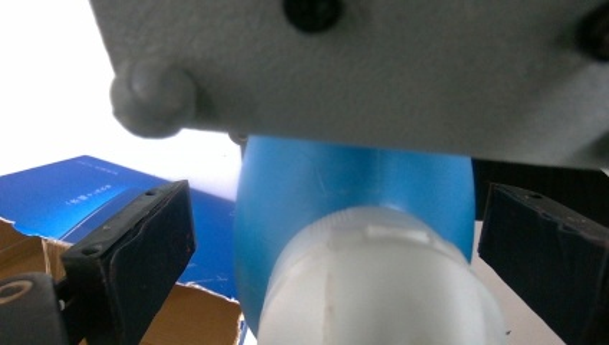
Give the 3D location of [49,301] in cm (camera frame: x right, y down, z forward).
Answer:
(-4.5, 2.3, 5.5)

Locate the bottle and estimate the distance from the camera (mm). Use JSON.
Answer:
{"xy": [345, 200], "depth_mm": 66}

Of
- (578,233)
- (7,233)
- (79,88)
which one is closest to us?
(578,233)

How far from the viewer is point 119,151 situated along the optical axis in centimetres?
37.0

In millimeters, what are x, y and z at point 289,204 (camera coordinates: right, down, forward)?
(-3, 7, 70)

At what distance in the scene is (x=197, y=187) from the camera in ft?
1.242

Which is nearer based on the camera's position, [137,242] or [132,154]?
[137,242]

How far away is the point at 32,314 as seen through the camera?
0.052 m

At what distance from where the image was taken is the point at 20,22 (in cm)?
33.6

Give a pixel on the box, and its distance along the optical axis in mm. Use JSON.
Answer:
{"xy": [86, 194], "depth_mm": 287}

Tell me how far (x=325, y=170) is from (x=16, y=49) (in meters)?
0.447

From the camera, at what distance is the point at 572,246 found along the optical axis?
2.66 inches

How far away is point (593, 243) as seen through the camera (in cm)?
6.4

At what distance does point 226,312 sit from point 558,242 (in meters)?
0.328

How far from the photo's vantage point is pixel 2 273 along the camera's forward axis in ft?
0.961

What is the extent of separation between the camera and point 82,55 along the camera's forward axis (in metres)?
0.343

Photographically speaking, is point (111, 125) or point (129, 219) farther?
point (111, 125)

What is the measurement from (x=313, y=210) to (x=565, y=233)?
56 millimetres
